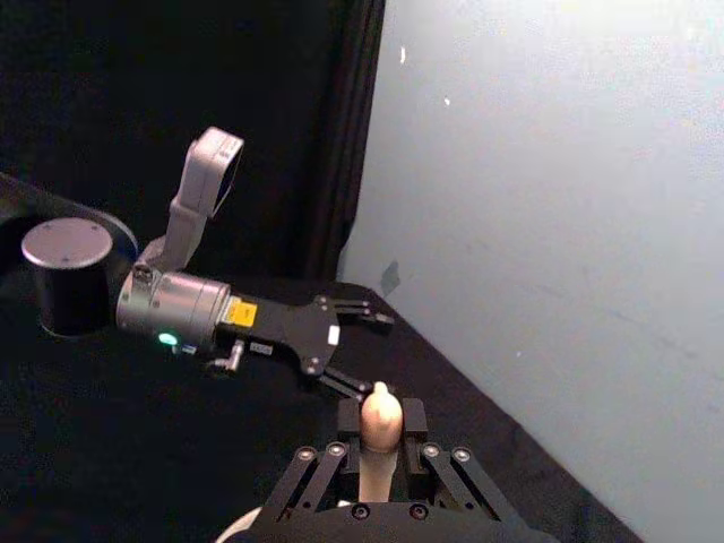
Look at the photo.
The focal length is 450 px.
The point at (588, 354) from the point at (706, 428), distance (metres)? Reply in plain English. The distance of the point at (588, 354) from the point at (706, 428) is about 0.119 metres.
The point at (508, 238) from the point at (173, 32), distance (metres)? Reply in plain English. The distance of the point at (508, 238) from the point at (173, 32) is about 0.676 metres.
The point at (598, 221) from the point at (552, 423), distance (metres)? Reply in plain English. The distance of the point at (598, 221) from the point at (552, 423) is about 0.233 metres.
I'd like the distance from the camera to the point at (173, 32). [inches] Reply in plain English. The camera is separated from the point at (173, 32) by 30.7 inches.
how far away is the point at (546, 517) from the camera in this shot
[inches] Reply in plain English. The range from the camera to the point at (546, 517) is 15.9 inches.
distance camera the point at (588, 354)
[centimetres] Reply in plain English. In this image, the depth of the point at (588, 354) is roughly 47.2 centimetres.
